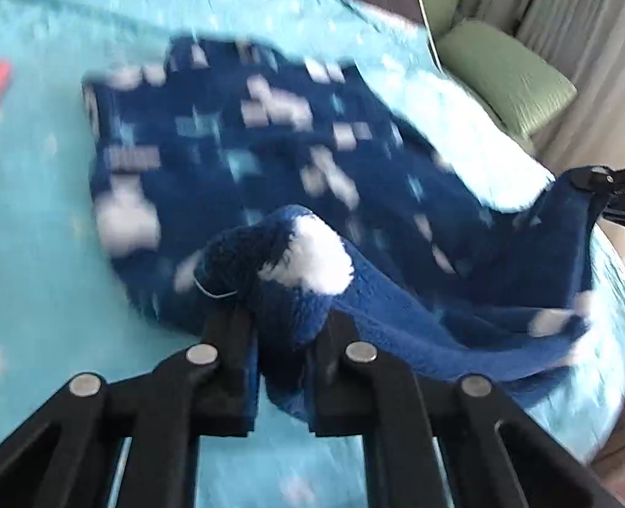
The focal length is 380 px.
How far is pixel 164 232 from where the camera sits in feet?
0.854

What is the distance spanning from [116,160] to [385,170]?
275mm

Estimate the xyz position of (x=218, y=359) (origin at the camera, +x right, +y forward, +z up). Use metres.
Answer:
(-0.020, 0.079, -0.024)

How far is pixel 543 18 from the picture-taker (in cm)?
97.4

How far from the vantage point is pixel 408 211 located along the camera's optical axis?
14.27 inches

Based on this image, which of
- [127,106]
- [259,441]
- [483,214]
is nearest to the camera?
[259,441]

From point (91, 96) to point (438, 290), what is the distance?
394 mm

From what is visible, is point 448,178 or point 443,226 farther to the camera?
point 448,178

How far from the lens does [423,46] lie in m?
1.008

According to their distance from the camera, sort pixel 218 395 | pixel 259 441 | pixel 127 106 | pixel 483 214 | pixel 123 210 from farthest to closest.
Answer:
1. pixel 483 214
2. pixel 127 106
3. pixel 123 210
4. pixel 259 441
5. pixel 218 395

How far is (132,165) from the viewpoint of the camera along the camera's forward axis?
11.61 inches

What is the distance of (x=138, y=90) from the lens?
0.338m

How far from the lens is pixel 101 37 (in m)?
0.556

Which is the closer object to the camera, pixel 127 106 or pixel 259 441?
pixel 259 441

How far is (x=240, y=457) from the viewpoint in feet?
0.678

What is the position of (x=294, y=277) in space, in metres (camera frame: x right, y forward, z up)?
(-0.004, 0.095, -0.006)

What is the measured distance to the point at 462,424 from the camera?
0.068m

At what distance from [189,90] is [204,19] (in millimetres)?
451

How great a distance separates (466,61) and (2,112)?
1299 mm

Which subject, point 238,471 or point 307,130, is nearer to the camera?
point 238,471

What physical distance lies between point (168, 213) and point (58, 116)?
23.6 centimetres

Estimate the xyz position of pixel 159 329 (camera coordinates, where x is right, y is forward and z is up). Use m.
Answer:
(-0.103, 0.241, -0.055)

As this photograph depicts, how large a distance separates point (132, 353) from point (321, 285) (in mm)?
186
